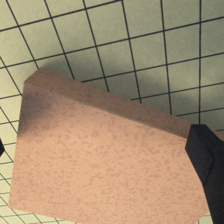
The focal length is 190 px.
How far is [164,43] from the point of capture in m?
0.11

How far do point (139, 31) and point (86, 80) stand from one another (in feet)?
0.14

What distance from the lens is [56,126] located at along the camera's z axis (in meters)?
0.11

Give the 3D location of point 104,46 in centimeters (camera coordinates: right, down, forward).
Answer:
(-0.4, -3.8, 10.9)

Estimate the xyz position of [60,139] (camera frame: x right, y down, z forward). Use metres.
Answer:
(-0.032, 0.017, 0.118)

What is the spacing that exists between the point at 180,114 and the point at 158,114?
2.0 centimetres

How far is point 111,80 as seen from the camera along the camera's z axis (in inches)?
4.73

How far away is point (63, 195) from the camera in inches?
5.87

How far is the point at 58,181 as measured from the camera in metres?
0.14

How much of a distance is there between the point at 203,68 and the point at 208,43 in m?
0.01

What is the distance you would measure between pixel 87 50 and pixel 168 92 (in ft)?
0.19

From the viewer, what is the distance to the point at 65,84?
4.39 inches

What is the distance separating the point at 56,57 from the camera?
0.374 feet

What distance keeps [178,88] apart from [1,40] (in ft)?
0.36

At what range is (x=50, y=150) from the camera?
0.12 meters

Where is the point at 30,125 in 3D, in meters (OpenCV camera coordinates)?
(-0.048, 0.008, 0.113)

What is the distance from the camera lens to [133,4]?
0.10m
